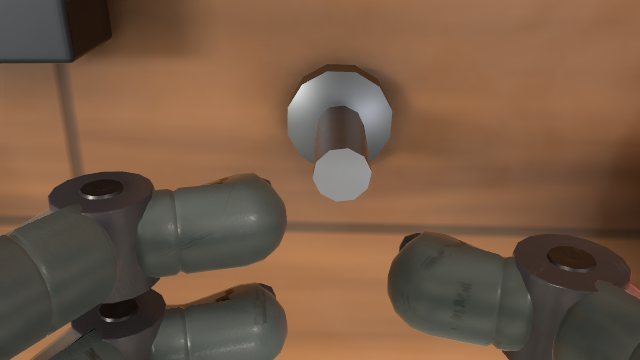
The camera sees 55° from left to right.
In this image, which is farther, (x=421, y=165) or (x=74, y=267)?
(x=421, y=165)

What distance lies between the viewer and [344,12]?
0.201m

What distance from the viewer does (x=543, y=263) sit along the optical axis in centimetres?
10.0

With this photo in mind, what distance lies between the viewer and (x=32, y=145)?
0.222 metres

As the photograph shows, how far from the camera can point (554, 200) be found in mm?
228

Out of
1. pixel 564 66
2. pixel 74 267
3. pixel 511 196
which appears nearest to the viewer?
pixel 74 267

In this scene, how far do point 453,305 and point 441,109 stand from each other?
0.124 metres

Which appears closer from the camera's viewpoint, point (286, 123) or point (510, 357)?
point (510, 357)

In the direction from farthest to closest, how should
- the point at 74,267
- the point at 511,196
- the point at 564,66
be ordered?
1. the point at 511,196
2. the point at 564,66
3. the point at 74,267

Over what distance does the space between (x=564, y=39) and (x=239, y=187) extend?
148 millimetres

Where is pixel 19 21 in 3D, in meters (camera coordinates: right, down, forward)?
(-0.082, -0.043, 0.168)

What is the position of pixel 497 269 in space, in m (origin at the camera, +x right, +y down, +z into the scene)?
(0.029, 0.015, 0.100)

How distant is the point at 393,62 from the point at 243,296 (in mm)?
120

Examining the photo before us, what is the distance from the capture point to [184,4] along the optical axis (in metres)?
0.201

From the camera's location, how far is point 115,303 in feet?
0.354

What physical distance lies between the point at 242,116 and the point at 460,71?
77mm

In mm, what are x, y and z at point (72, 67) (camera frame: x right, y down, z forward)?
(-85, -38, 210)

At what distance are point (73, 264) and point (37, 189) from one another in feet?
0.525

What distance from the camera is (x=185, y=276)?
0.800ft

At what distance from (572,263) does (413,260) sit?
0.025 meters

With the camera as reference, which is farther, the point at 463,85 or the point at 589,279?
the point at 463,85

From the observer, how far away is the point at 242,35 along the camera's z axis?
205mm

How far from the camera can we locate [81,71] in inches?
8.28
